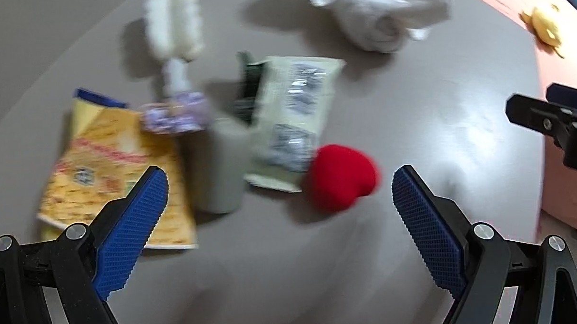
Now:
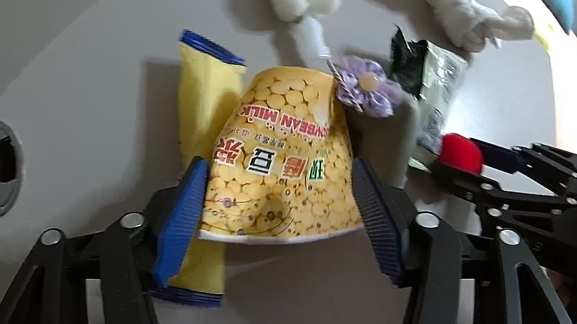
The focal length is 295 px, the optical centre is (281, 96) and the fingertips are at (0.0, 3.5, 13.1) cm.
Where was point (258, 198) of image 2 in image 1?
[81, 202]
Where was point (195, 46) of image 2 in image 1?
[85, 99]
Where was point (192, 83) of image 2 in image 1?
[72, 124]
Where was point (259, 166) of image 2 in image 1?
[81, 180]
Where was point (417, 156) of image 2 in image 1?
[273, 175]
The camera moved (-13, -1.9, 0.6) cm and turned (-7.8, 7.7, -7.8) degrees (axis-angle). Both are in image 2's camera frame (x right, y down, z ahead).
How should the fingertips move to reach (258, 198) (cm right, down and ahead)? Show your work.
In image 1: (81, 202)
Lens distortion: too large to triangulate
Depth by eye ~ 12.3 cm
Right of the camera ~ -1.0 cm
Down from the camera ~ 4.4 cm
Offset = (right, down, depth) - fingertips = (-1.0, 4.4, 12.3) - (0.0, 3.5, 13.1) = (-1.0, 0.9, -0.8) cm
Between the fingers? yes
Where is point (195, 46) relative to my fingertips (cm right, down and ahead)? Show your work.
In image 1: (85, 99)
Lens distortion: too large to triangulate
Depth by eye ~ 16.3 cm
Right of the camera ~ -5.0 cm
Down from the camera ~ -2.9 cm
Offset = (right, down, depth) - fingertips = (-5.0, -2.9, 16.3) - (0.0, 3.5, 13.1) = (-5.0, -6.4, 3.2) cm
Between the fingers? no
